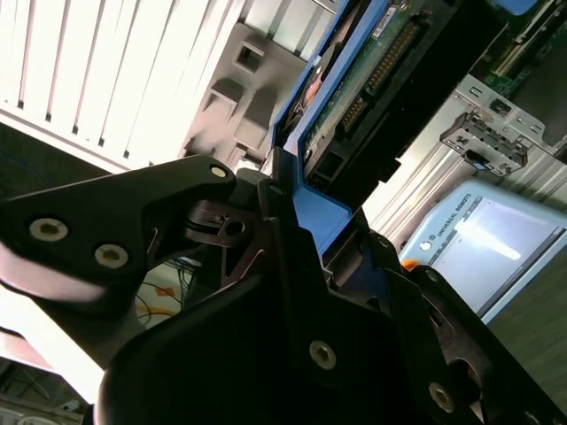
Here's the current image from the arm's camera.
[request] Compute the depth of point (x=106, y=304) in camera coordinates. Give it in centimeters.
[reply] Looks like 6.7cm.
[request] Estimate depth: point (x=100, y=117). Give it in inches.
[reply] Looks like 20.1in.
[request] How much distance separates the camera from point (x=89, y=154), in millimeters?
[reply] It's roughly 541mm from the lens.
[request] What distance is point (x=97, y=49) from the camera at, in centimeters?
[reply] Depth: 45.9cm.
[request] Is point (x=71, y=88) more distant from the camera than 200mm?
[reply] Yes.
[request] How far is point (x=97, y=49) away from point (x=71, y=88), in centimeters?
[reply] About 7.2cm, straight-line.
